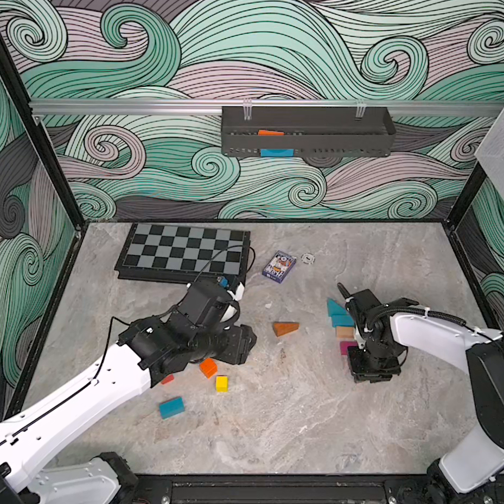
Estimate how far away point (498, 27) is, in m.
0.845
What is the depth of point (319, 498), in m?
0.762
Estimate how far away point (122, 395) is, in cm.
49.2
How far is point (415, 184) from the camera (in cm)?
118.9
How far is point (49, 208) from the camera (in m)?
1.113
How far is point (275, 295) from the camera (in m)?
1.065
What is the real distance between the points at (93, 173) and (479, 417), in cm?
110.0
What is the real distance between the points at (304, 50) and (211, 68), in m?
0.217
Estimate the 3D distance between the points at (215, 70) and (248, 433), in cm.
81.9
